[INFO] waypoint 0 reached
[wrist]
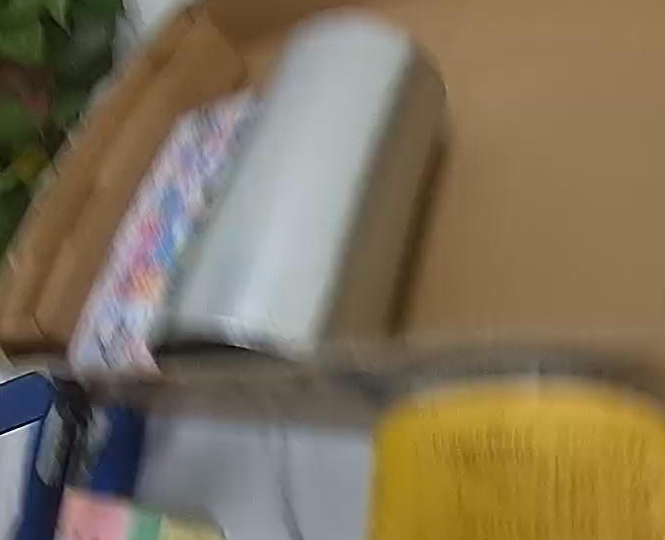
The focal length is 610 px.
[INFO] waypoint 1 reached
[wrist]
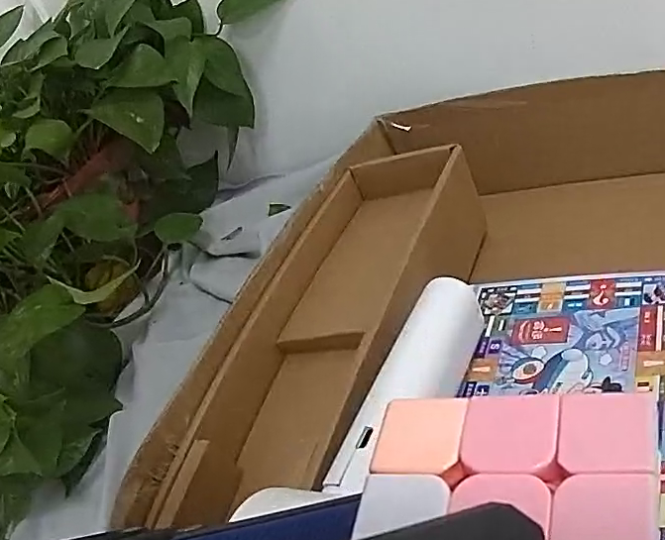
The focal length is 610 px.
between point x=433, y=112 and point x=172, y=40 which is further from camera Point x=172, y=40
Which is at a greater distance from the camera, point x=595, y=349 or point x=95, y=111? Point x=95, y=111
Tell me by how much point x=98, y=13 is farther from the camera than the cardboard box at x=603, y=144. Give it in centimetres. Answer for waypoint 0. Around 40.0cm
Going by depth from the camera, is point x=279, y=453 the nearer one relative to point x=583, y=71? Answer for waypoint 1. Yes
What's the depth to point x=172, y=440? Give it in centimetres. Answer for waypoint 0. Around 28.7cm
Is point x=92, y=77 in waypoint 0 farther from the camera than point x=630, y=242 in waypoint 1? Yes
